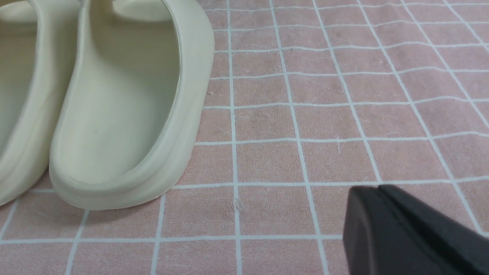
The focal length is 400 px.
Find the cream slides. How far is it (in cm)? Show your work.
Location: (71, 95)
Edge pixels: (69, 83), (201, 112)
Size in the image = √((201 - 69)² + (112 - 83)²) = 135 px
True size ≈ 9.9 cm
Depth = focal length × true size / size in the image = 400 × 9.9 / 135 = 29.3 cm
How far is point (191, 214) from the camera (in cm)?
25.7
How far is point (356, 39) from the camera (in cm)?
39.3
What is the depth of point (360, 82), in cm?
34.5
